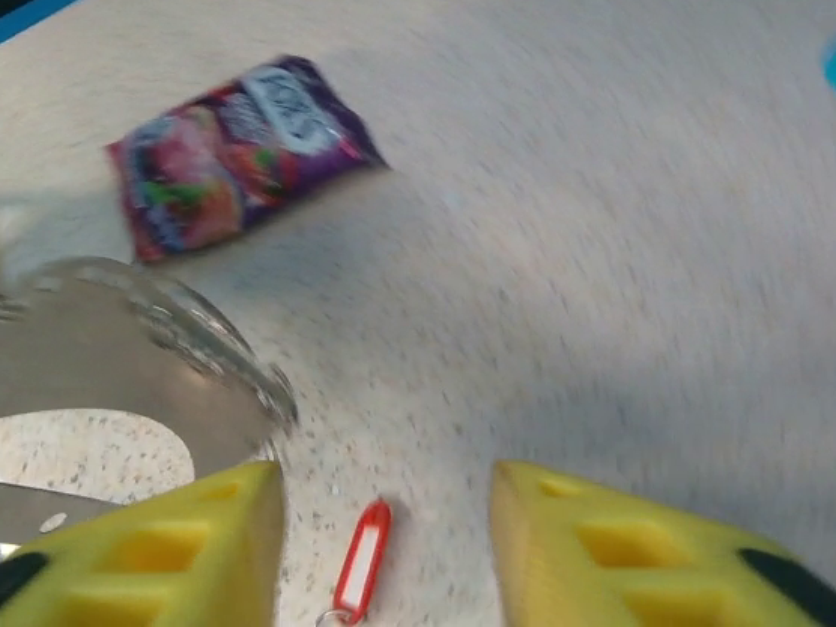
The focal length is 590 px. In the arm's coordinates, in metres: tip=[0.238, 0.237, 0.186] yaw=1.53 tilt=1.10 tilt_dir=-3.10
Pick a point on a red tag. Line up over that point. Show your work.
Red tag: at (367, 548)
Where the gripper would land: (451, 615)
Gap right in the picture ≈ -0.032 m
Gap up in the picture ≈ 0.025 m
Picture right, in the arm's axes = (cos(yaw), sin(yaw)) = (cos(1.53), sin(1.53)) = (0.041, 0.999)
Picture up, in the arm's axes = (-sin(yaw), cos(yaw)) = (-0.999, 0.041)
Move = gap right * picture right + gap up * picture up = -0.032 * (0.041, 0.999) + 0.025 * (-0.999, 0.041) = (-0.026, -0.031) m
Target = tip + move = (0.238, 0.237) + (-0.026, -0.031) = (0.212, 0.206) m
Distance to move = sqrt((-0.026)^2 + (-0.031)^2) = 0.040 m
Lined up before the move (within 0.02 m)? 0.040 >= 0.02, so no
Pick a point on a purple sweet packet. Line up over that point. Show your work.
Purple sweet packet: at (241, 152)
Where the gripper would land: (451, 615)
Gap right in the picture ≈ -0.108 m
Gap up in the picture ≈ 0.245 m
Picture right, in the arm's axes = (cos(yaw), sin(yaw)) = (cos(1.53), sin(1.53)) = (0.041, 0.999)
Picture up, in the arm's axes = (-sin(yaw), cos(yaw)) = (-0.999, 0.041)
Move = gap right * picture right + gap up * picture up = -0.108 * (0.041, 0.999) + 0.245 * (-0.999, 0.041) = (-0.249, -0.098) m
Target = tip + move = (0.238, 0.237) + (-0.249, -0.098) = (-0.011, 0.139) m
Distance to move = sqrt((-0.249)^2 + (-0.098)^2) = 0.268 m
Lined up before the move (within 0.02 m)? 0.268 >= 0.02, so no
